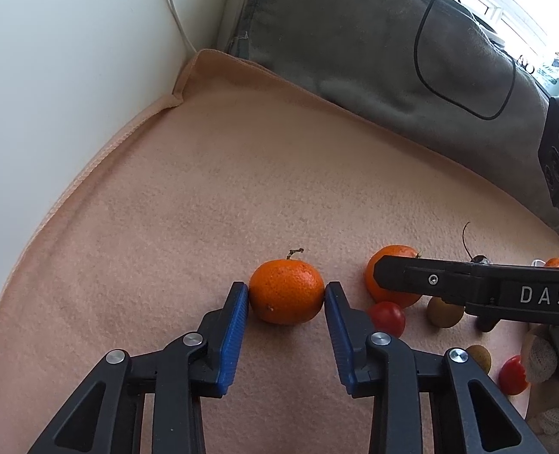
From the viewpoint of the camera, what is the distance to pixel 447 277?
100mm

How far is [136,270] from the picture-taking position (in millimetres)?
124

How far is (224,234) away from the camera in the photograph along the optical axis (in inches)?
6.07

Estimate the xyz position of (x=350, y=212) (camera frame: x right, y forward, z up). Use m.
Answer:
(0.054, 0.199, 0.011)

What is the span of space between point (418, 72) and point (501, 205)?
255 mm

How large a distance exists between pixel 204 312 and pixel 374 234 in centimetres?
13.4

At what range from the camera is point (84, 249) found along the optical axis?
11.9 cm

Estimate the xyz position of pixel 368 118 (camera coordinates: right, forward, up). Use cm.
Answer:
(10.7, 28.6, 13.0)

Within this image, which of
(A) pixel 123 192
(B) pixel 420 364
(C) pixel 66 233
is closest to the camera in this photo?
(B) pixel 420 364

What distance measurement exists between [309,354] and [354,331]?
0.160ft

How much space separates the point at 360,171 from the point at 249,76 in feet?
0.503

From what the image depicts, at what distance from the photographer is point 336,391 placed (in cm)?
11.2

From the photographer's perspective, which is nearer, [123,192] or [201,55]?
[123,192]

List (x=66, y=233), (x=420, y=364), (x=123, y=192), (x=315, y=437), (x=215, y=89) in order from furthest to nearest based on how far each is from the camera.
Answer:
(x=215, y=89)
(x=123, y=192)
(x=66, y=233)
(x=315, y=437)
(x=420, y=364)

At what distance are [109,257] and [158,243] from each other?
3.0 cm

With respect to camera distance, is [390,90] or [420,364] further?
[390,90]

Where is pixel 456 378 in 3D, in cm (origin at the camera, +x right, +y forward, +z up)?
(5.1, 5.4, -4.4)

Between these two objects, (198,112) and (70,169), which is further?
(198,112)

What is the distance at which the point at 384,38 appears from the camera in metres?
0.217

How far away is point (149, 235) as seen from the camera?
0.138 m

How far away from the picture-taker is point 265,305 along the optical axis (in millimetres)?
117

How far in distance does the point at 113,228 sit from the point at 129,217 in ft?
0.041

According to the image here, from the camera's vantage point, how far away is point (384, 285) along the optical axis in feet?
0.454
